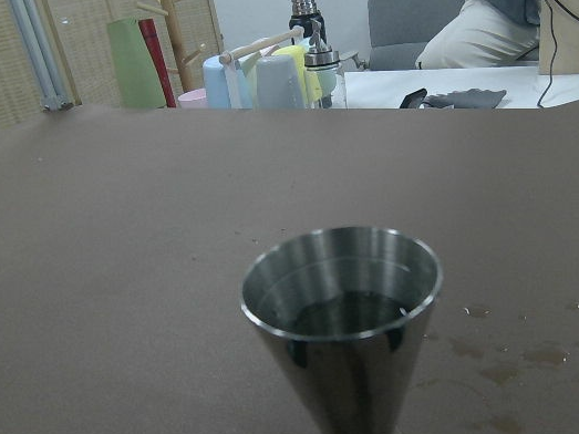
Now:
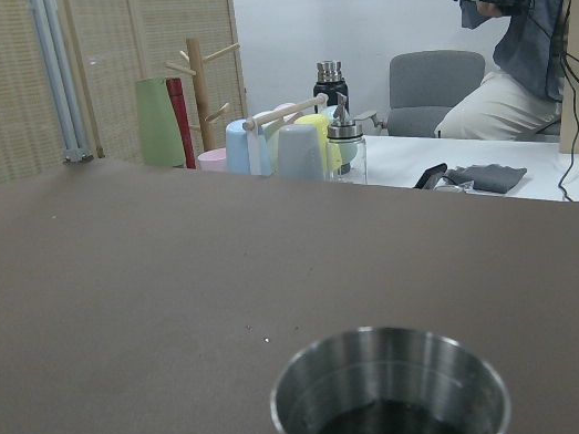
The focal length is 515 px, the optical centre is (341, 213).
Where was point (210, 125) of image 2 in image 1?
[188, 67]
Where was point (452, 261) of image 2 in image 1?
[429, 165]
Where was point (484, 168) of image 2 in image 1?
[464, 93]
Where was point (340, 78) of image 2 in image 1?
[315, 10]
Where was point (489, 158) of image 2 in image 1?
[470, 84]
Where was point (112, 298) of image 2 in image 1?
[104, 220]
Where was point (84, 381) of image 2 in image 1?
[85, 287]
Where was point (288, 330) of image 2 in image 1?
[275, 232]
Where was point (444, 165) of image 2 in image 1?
[424, 90]
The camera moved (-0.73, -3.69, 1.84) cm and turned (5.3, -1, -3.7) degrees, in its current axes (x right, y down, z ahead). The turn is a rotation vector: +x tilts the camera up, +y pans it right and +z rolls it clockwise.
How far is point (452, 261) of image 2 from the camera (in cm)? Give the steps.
Match in image 1: (429, 165)
Lens distortion: small
Corrected for the turn = (429, 165) rotated by (-5.3, 1, 3.7) degrees = (439, 219)
Disparity in y = 219 - 261 = -42 px
Pixels from centre = 219 - 213 = 6 px
Depth = (focal length * move down - pixels from centre * move ahead) / disparity = (515 * (-3.69) - 6 * 1.84) / (-42) = (-1900.35 - 11.04) / (-42) = -1911.39 / (-42) = 45.5 cm
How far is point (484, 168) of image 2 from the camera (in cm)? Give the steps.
Match in image 1: (464, 93)
Lens distortion: small
Corrected for the turn = (464, 93) rotated by (-5.3, 1, 3.7) degrees = (477, 150)
Disparity in y = 150 - 168 = -18 px
Pixels from centre = 150 - 213 = -63 px
Depth = (focal length * move down - pixels from centre * move ahead) / disparity = (515 * (-3.69) - (-63) * 1.84) / (-18) = (-1900.35 - (-115.92)) / (-18) = -1784.43 / (-18) = 99.1 cm
